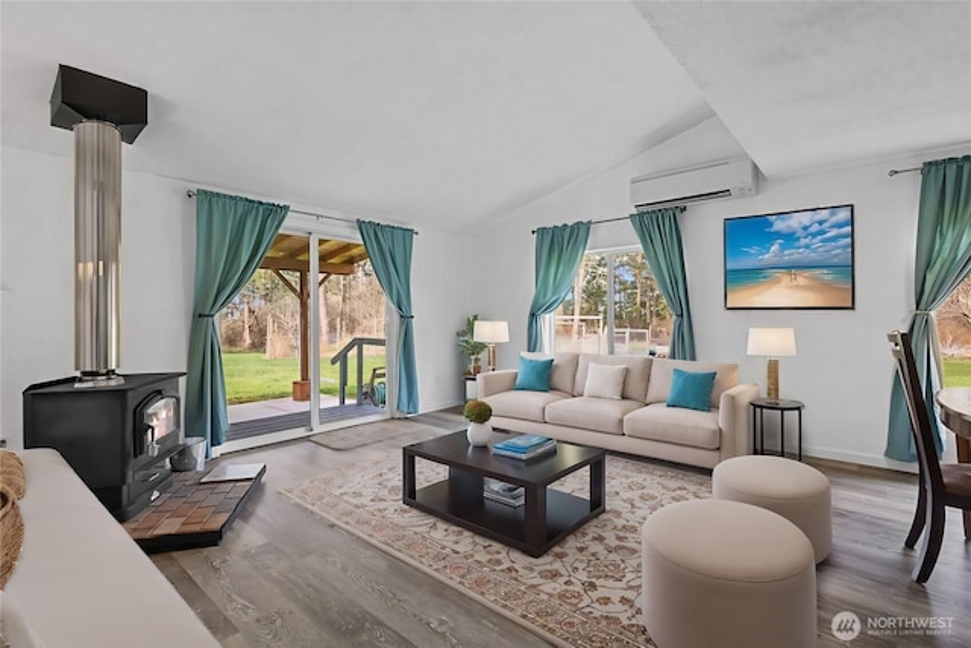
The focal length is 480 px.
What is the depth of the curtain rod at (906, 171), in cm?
377.1
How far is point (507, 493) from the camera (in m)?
3.002
